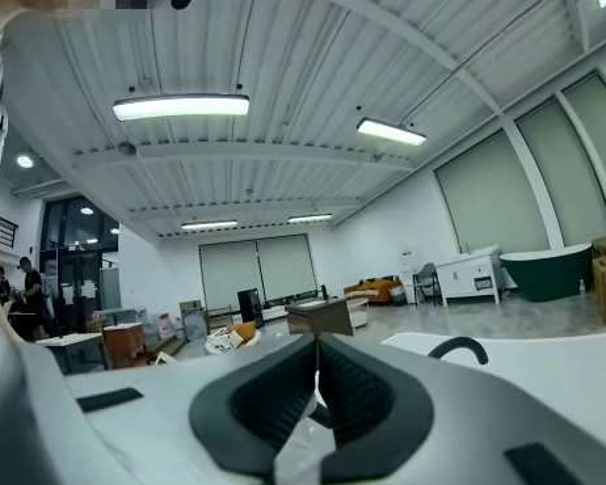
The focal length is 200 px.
the point at (161, 243) depth (from camera): 4.97 meters
shallower of the point at (425, 91) and the point at (432, 125): the point at (425, 91)
depth to the point at (319, 213): 5.19 meters
farther from camera (the point at (299, 167) vs the point at (403, 228)): the point at (403, 228)
the point at (483, 156) camera depth: 2.42 meters
